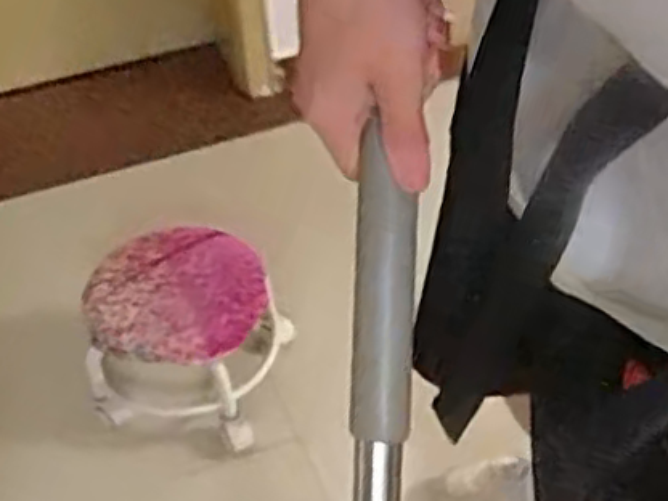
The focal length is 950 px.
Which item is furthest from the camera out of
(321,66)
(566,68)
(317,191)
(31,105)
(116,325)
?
(31,105)

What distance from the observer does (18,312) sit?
1.787 m

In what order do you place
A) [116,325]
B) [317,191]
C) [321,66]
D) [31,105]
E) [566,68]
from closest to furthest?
[321,66], [566,68], [116,325], [317,191], [31,105]

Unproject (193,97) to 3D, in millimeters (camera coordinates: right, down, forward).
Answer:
(-311, -339, 2082)

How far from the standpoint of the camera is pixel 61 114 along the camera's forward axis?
2102 mm

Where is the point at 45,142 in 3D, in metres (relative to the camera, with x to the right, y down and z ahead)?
(-0.638, -0.240, 2.075)

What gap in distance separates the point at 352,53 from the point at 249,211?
1.467 meters

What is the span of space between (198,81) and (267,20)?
33.0 cm

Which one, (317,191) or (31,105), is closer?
(317,191)

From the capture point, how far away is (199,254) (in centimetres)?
139.6

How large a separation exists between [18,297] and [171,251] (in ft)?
1.778

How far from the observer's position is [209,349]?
1.302 m

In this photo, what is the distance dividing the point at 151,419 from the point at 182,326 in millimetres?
210

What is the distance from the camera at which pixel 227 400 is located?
4.492 feet

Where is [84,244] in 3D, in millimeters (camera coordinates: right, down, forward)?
(-496, -11, 1864)

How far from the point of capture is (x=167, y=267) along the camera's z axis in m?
1.379

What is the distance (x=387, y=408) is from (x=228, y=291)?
893 millimetres

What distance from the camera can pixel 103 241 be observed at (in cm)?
187.4

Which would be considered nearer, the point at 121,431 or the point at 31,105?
the point at 121,431

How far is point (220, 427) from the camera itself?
1416mm

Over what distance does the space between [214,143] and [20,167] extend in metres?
0.443

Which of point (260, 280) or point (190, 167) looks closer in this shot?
point (260, 280)

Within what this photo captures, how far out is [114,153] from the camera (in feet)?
7.163
